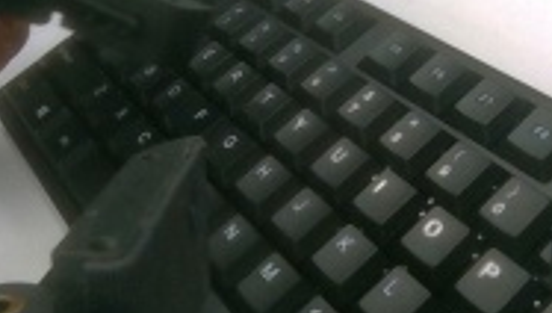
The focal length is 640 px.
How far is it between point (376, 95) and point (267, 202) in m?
0.05

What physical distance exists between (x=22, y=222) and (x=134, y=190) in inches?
7.01

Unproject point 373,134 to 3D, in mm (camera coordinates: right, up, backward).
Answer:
(29, 7, -190)

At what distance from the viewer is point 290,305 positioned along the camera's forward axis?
166 millimetres

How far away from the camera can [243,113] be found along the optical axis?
0.696 feet

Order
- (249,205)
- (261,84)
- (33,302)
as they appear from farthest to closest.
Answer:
(261,84), (249,205), (33,302)

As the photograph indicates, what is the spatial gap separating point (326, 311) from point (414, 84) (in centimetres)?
7.5

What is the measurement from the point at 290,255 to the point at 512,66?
4.07 inches

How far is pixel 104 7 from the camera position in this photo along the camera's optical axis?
7.59 inches

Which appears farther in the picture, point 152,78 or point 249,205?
point 152,78

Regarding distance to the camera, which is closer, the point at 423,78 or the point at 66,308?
the point at 66,308

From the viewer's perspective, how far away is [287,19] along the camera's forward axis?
237 mm

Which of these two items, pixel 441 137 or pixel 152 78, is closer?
pixel 441 137

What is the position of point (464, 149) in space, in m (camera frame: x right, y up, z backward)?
(0.052, 0.002, -0.172)

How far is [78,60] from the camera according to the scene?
0.27 m

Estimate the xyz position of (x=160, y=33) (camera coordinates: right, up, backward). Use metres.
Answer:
(-0.035, 0.037, -0.198)

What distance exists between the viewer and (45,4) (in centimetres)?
18.5

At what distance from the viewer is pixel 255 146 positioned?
20.2 cm

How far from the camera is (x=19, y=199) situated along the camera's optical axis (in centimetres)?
25.4

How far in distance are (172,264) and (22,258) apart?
6.72 inches

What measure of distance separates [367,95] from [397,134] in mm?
19

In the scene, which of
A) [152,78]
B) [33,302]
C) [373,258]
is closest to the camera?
[33,302]

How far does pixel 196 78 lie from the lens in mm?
234
